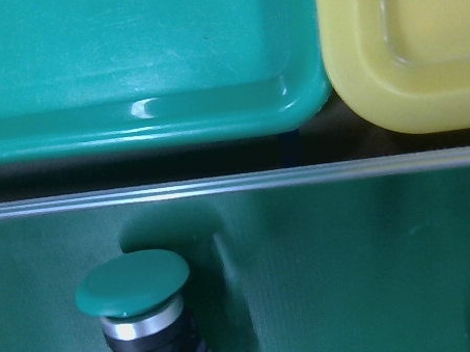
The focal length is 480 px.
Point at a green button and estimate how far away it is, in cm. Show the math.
Pixel: (126, 288)
Edge pixels: (79, 308), (184, 261)
Apparent span = sqrt((184 - 79)^2 + (308 - 261)^2) = 115 px
Physical span ≈ 3.9 cm
Distance = focal length * physical span / apparent span = 480 * 3.9 / 115 = 16.3 cm
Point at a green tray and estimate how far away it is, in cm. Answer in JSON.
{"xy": [5, 78], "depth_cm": 24.3}
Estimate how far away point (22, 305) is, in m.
0.201
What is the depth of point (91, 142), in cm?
21.7
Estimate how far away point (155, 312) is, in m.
0.159
